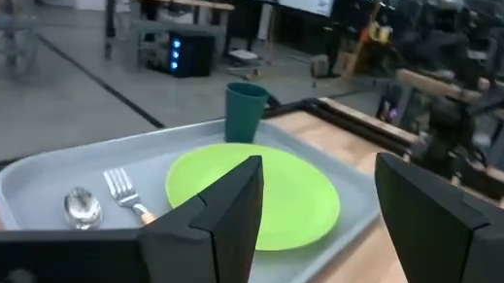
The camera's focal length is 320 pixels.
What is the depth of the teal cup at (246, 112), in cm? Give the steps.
True span: about 7.0 cm
Edges: (225, 112), (262, 113)
Apparent span = sqrt((262 - 225)^2 + (113 - 112)^2) = 37 px
Depth = focal length * true span / apparent span = 320 * 7.0 / 37 = 60.5 cm
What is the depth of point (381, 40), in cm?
379.1
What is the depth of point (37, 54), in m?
3.612
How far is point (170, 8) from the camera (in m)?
4.147
